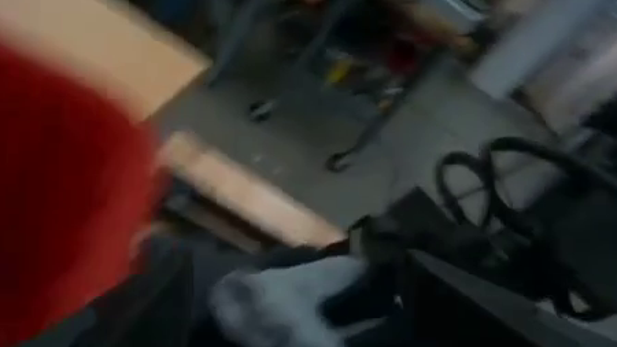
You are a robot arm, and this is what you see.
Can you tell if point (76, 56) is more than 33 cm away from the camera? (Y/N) Y
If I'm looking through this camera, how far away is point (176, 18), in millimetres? 2925 mm
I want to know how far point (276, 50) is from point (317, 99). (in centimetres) 51.8 cm
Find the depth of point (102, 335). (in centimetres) 6.1 cm
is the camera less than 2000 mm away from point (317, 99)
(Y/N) N
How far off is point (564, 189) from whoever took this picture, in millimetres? 254 mm
